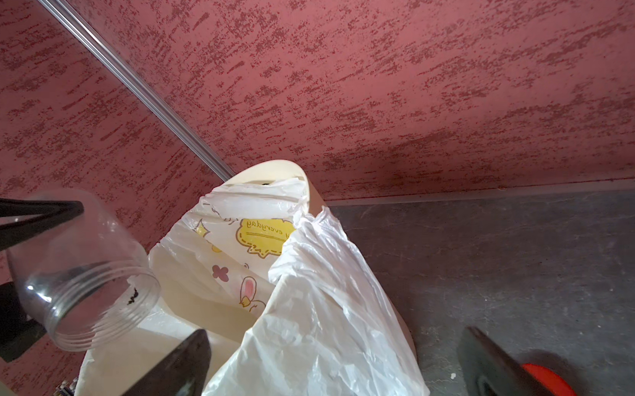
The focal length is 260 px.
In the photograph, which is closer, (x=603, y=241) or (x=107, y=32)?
(x=603, y=241)

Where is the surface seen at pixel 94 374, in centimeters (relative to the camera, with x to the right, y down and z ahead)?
(-19.3, 14.4, 23.3)

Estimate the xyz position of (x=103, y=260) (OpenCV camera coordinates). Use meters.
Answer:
(-0.161, 0.044, 0.203)

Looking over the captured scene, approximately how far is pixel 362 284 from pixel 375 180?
1.506 ft

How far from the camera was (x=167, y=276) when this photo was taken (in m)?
0.322

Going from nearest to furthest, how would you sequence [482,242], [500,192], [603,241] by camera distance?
[603,241] < [482,242] < [500,192]

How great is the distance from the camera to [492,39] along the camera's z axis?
0.998ft

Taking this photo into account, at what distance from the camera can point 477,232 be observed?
0.413m

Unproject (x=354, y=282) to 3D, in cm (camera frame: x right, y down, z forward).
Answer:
(2.3, 4.8, 15.5)

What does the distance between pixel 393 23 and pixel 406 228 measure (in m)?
0.331

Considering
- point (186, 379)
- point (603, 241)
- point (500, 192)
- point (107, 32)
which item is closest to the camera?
point (186, 379)

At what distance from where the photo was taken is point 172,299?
30.5 cm

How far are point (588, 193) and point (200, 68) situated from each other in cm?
73.3

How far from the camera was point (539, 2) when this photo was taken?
0.865 ft

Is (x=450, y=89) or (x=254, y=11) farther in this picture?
(x=254, y=11)

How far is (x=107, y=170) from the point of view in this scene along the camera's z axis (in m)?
0.676

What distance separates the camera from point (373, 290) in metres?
0.155

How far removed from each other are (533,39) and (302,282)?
0.366 metres

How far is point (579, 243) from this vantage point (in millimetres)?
321

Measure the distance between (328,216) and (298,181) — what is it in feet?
0.284

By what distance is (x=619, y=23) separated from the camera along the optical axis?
0.809ft

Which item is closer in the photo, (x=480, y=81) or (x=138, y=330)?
(x=138, y=330)

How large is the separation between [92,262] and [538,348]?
0.450 m
